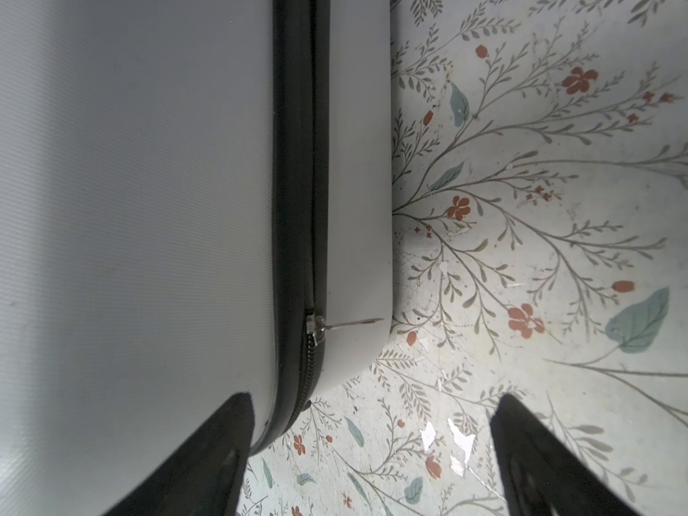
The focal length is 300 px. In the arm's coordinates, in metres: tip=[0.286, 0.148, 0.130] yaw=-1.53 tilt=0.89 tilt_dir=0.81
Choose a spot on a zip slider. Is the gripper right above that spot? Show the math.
Zip slider: at (314, 322)
Spot straight below the gripper: (496, 346)
Gap right in the image: about -0.059 m
Gap up in the image: about 0.017 m
Image right, in the arm's axes = (cos(yaw), sin(yaw)) = (cos(-1.53), sin(-1.53)) = (0.041, -0.999)
Image up, in the arm's axes = (-sin(yaw), cos(yaw)) = (0.999, 0.041)
Move = gap right * image right + gap up * image up = -0.059 * (0.041, -0.999) + 0.017 * (0.999, 0.041) = (0.015, 0.060) m
New position = tip + move = (0.286, 0.148) + (0.015, 0.060) = (0.301, 0.208) m
Distance to move = sqrt(0.015^2 + 0.060^2) = 0.062 m
Lined up (within 0.02 m)? 0.062 >= 0.02, so no
